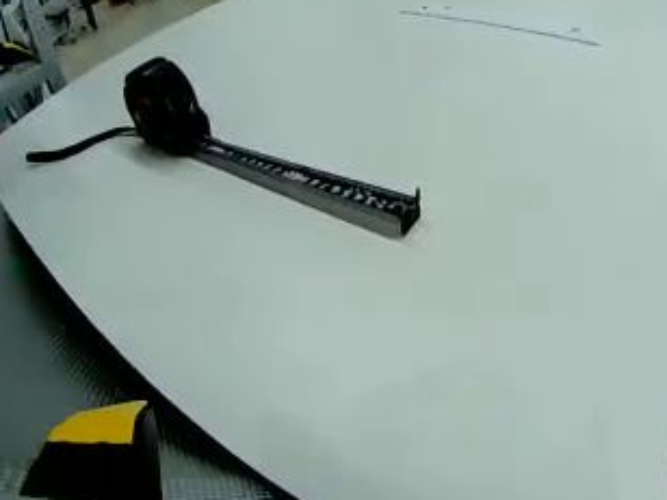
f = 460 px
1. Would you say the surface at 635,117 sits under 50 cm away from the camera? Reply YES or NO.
YES
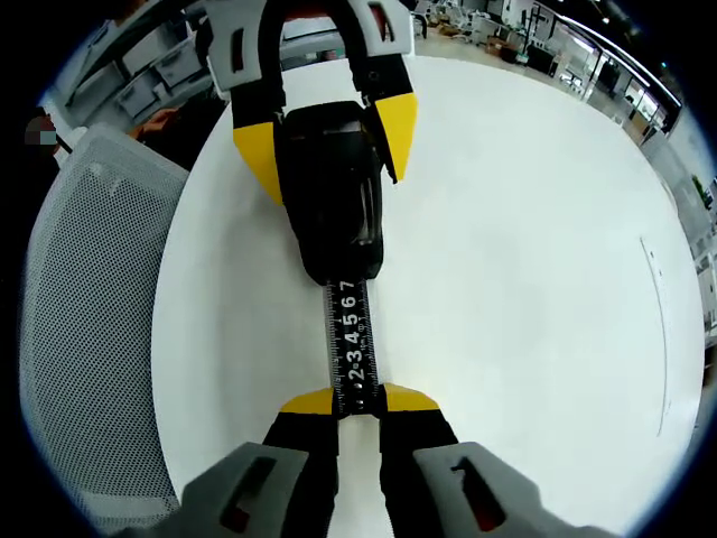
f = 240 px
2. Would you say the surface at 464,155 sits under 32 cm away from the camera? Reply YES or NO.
YES
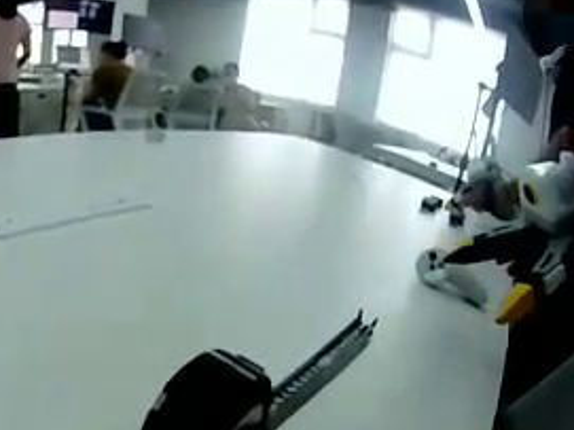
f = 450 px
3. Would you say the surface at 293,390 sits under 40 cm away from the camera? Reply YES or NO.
YES
